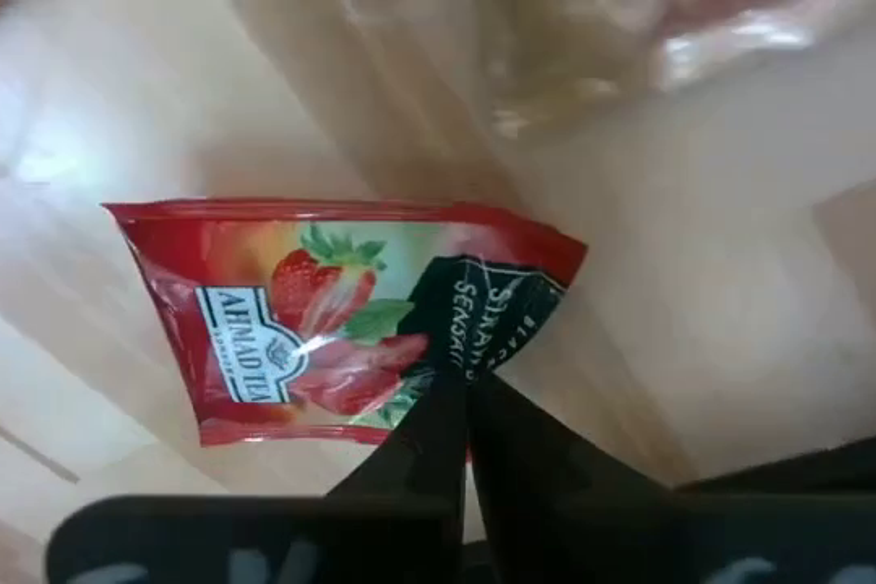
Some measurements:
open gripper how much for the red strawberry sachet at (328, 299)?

7.0 centimetres.

